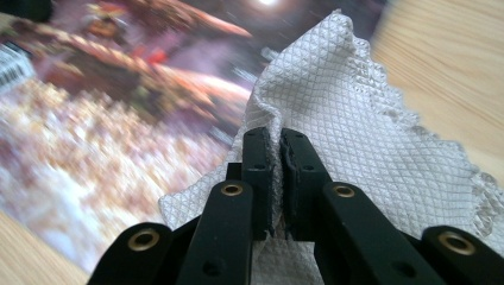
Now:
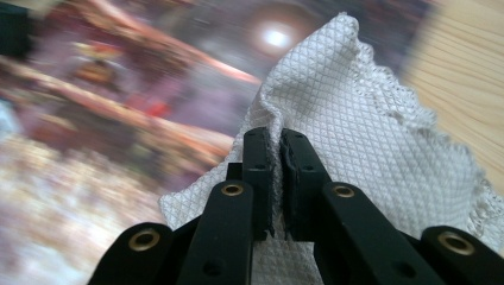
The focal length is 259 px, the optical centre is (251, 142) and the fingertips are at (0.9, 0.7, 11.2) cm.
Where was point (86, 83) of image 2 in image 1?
[96, 37]
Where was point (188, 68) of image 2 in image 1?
[188, 24]
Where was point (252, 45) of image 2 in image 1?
[246, 4]
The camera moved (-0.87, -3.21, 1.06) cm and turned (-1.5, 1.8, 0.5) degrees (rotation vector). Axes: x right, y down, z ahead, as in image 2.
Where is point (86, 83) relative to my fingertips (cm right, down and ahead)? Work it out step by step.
Same point in image 1: (96, 37)
Lens distortion: small
Corrected for the turn = (96, 37) rotated by (1.5, -1.8, -0.5) degrees = (82, 28)
Shift in y = 28 − 83 = -55 px
Pixels from centre = 28 − 142 = -114 px
Depth = (focal length × move down − pixels from centre × move ahead) / shift = (259 × (-3.21) − (-114) × 1.06) / (-55) = (-831.39 − (-120.84)) / (-55) = -710.55 / (-55) = 12.9 cm
Right of the camera = (x − centre x) × depth / focal length = (86 − 251) × 12.9 / 259 = -8.2 cm
Down from the camera = (y − centre y) × depth / focal length = (83 − 142) × 12.9 / 259 = -2.9 cm
From the fingertips = (right, down, depth) − fingertips = (-8.2, -2.9, 12.9) − (0.9, 0.7, 11.2) = (-9.1, -3.6, 1.7) cm
Between the fingers? no
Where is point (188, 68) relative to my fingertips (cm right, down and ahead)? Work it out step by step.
Same point in image 1: (188, 24)
Lens distortion: small
Corrected for the turn = (188, 24) rotated by (1.5, -1.8, -0.5) degrees = (177, 15)
Shift in y = 15 − 68 = -53 px
Pixels from centre = 15 − 142 = -127 px
Depth = (focal length × move down − pixels from centre × move ahead) / shift = (259 × (-3.21) − (-127) × 1.06) / (-53) = (-831.39 − (-134.62)) / (-53) = -696.77 / (-53) = 13.1 cm
Right of the camera = (x − centre x) × depth / focal length = (188 − 251) × 13.1 / 259 = -3.2 cm
Down from the camera = (y − centre y) × depth / focal length = (68 − 142) × 13.1 / 259 = -3.7 cm
From the fingertips = (right, down, depth) − fingertips = (-3.2, -3.7, 13.1) − (0.9, 0.7, 11.2) = (-4.1, -4.4, 1.9) cm
Between the fingers? no
